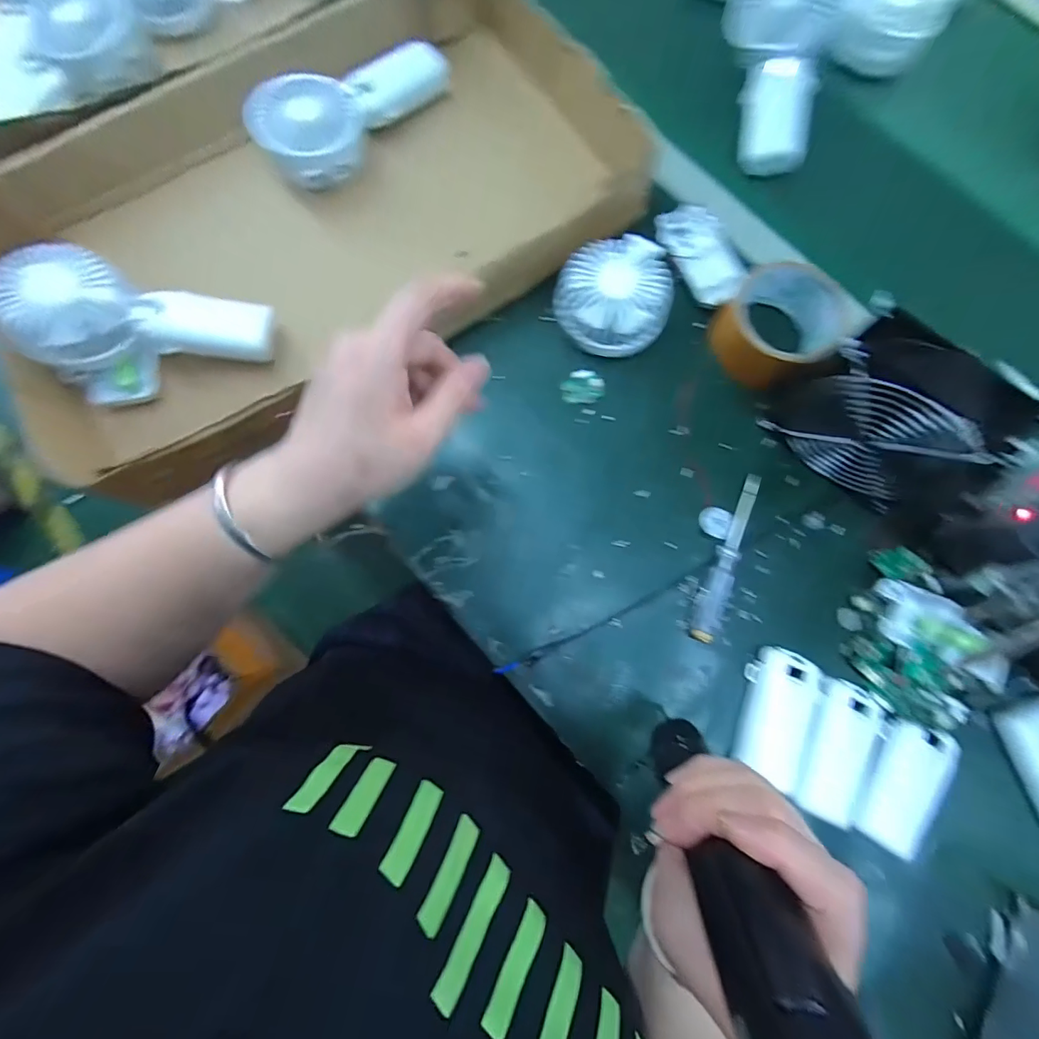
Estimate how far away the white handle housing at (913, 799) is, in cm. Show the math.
Endpoints: (930, 729), (885, 849)
Real size ~ 9.2 cm
Size in the image = sqrt((930 - 885)**2 + (849 - 729)**2) = 128 px
Focal length ~ 470 px
Distance = focal length * real size / size in the image = 470 * 9.2 / 128 = 33.8 cm
